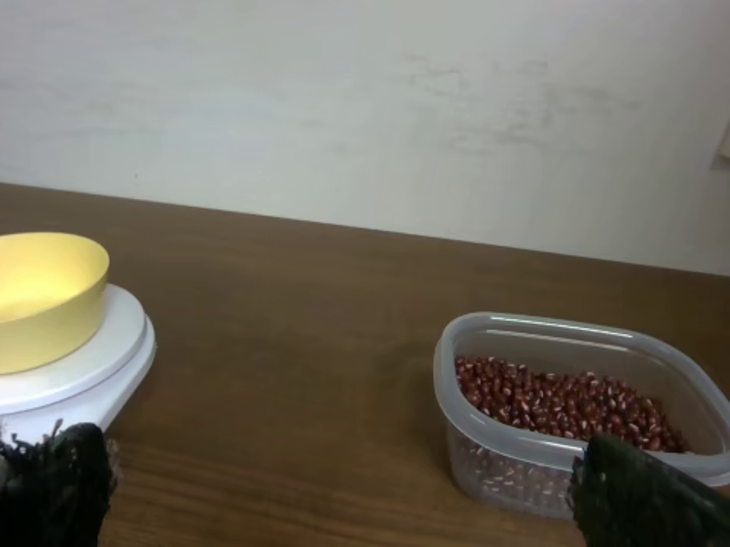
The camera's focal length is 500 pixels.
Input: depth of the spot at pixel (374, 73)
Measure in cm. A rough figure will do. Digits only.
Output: 55
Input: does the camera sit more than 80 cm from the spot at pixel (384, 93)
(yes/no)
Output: No
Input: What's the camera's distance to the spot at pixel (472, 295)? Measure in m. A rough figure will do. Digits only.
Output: 0.51
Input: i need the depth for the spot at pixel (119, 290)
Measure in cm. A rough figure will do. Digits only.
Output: 38
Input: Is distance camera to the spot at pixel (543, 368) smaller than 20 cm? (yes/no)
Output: No
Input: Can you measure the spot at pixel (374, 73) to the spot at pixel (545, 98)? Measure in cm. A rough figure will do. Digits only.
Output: 19
